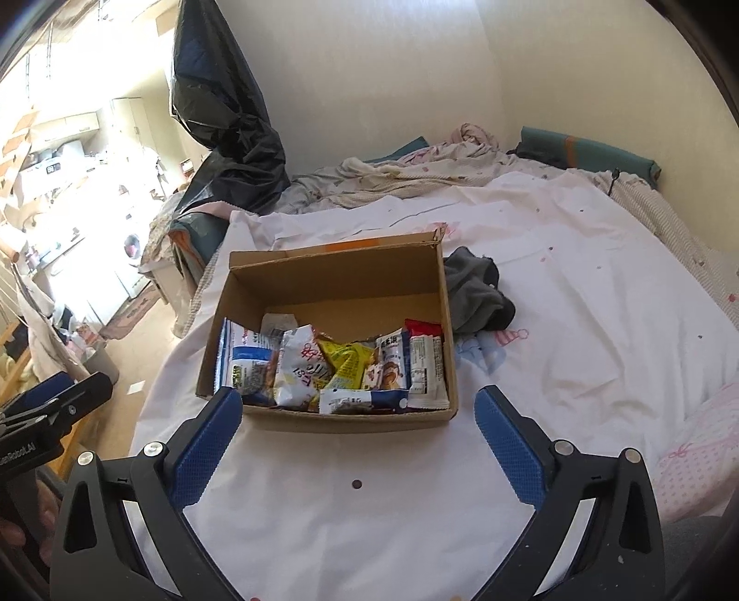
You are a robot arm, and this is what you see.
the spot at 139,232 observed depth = 229.3 cm.
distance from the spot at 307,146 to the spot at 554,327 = 169.9 cm.
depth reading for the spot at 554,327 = 33.1 cm.
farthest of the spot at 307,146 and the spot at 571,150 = The spot at 307,146.
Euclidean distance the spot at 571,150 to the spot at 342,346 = 133.0 cm.
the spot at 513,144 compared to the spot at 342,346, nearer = The spot at 342,346.
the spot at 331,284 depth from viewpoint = 38.5 cm.
